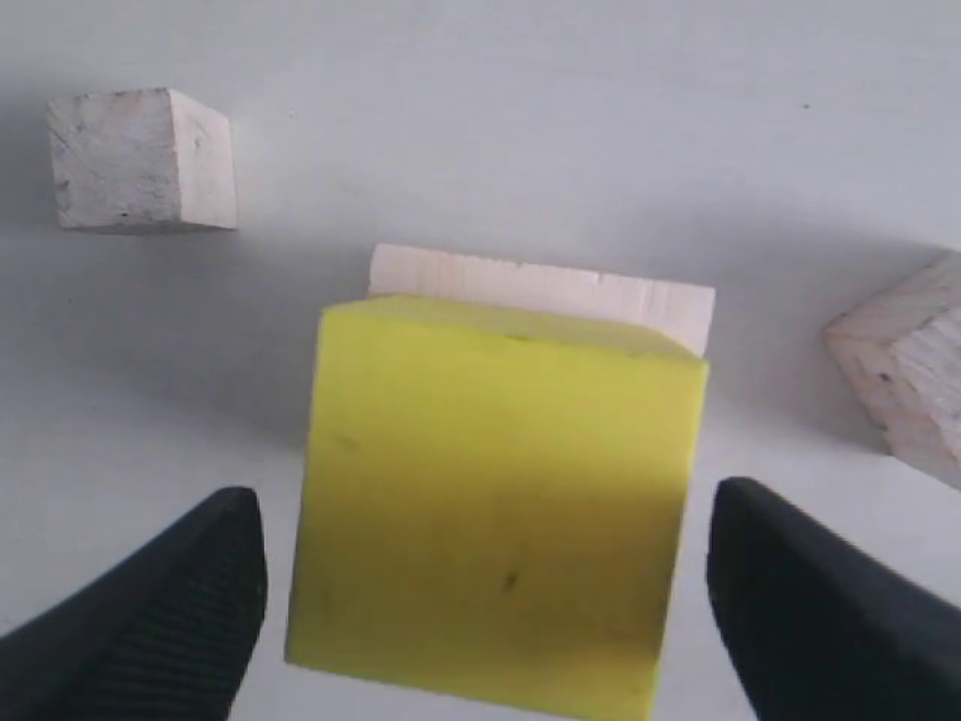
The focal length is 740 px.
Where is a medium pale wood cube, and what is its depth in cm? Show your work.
Pixel: (671, 308)
Opposite edges: (372, 260), (710, 322)
Apparent span = √((710 − 372)² + (322 − 260)²) = 344 px
Real span ≈ 7.9 cm
Depth = focal length × real span ÷ apparent span = 740 × 7.9 ÷ 344 = 17.0 cm
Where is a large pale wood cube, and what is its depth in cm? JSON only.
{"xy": [141, 156], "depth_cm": 21.8}
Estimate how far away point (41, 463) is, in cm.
27.6
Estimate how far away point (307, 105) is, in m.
0.253
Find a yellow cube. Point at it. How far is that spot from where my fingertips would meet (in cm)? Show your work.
Where the fingertips would meet: at (487, 540), depth ≈ 12.0 cm
Yellow cube: at (499, 451), depth ≈ 11.3 cm
Forward = object depth − fingertip depth = 11.3 − 12.0 = -0.7 cm
Right of the fingertips ≈ 0.2 cm
Down from the fingertips ≈ -1.6 cm
Straight-line distance = √(forward² + right² + down²) = √((-0.7)² + 0.2² + (-1.6)²) = 1.8 cm
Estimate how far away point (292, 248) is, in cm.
25.8
